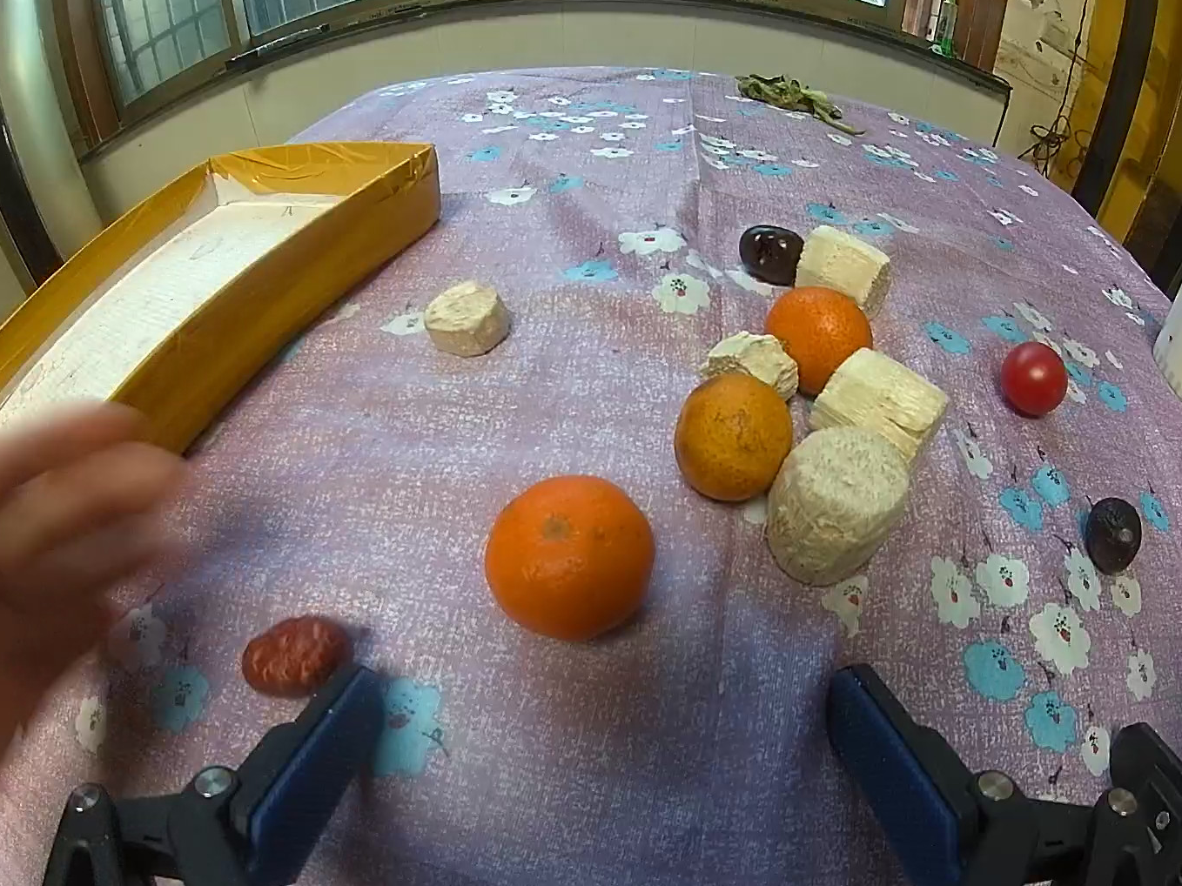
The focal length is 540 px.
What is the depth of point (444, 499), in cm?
13.8
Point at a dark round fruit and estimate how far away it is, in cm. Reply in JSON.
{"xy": [768, 249], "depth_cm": 18.3}
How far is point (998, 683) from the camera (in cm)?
10.6
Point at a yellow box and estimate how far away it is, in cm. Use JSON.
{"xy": [285, 273], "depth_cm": 15.8}
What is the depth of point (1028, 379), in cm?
14.9
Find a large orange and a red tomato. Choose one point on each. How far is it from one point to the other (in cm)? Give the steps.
Large orange: pixel (569, 552), depth ≈ 10.0 cm
Red tomato: pixel (1034, 371), depth ≈ 14.6 cm
Offset across the image ≈ 17.8 cm
Depth offset = 14.6 - 10.0 = 4.6 cm
Distance = √(offset across the image² + depth offset²) = √(17.8² + 4.6²) = 18.4 cm
